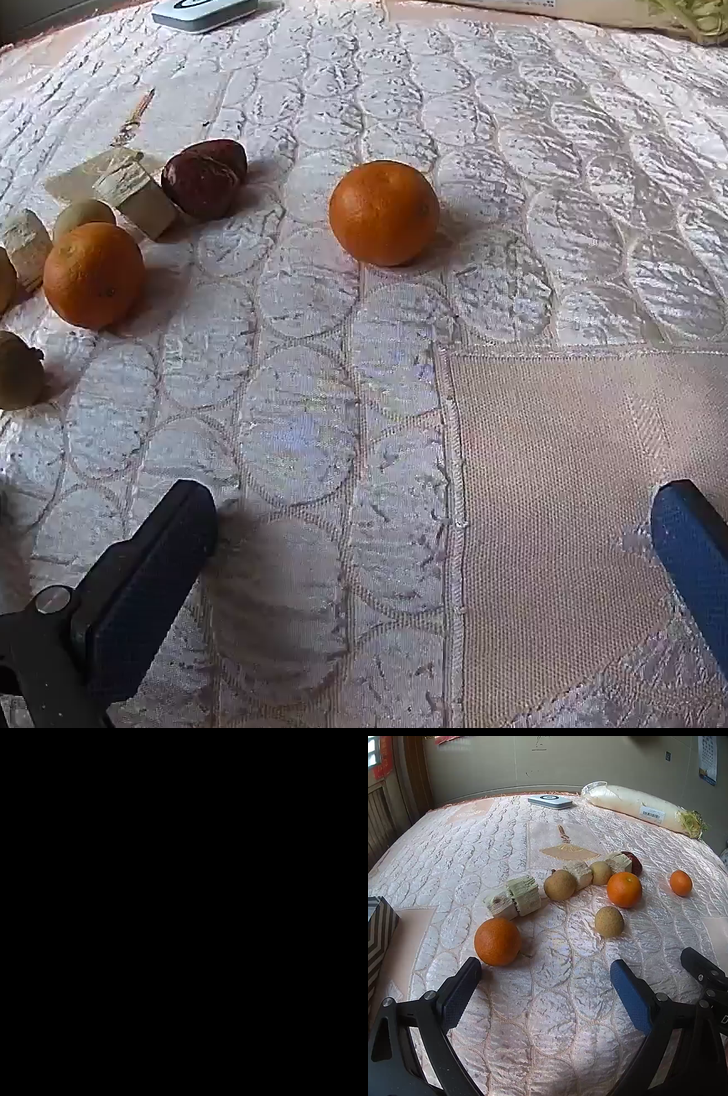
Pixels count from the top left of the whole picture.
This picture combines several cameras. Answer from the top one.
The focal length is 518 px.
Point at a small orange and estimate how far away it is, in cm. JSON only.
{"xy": [384, 211], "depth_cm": 13.9}
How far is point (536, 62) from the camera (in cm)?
24.3
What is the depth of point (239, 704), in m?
0.084
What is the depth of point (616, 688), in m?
0.085
